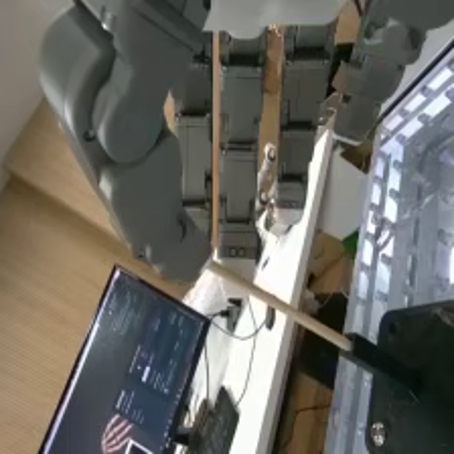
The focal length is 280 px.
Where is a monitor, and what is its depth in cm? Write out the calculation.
Position in the image: (128, 386)
Edge pixels: (77, 359), (186, 403)
Apparent span = sqrt((186 - 77)^2 + (403 - 359)^2) = 118 px
Real span: about 33.1 cm
Depth = focal length * real span / apparent span = 280 * 33.1 / 118 = 78.5 cm
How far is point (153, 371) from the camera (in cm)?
80.0
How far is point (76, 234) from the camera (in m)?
2.534
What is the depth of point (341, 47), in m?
2.115
